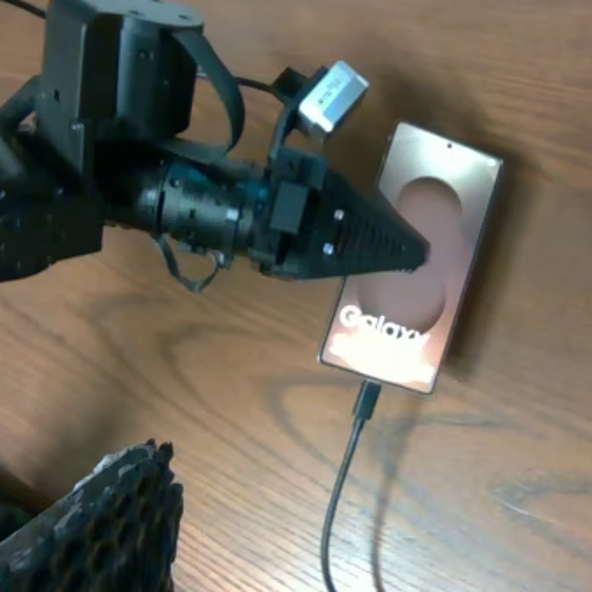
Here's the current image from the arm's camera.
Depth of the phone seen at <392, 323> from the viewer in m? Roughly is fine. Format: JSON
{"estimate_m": 0.37}

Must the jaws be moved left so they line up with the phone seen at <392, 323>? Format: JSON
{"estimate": false}

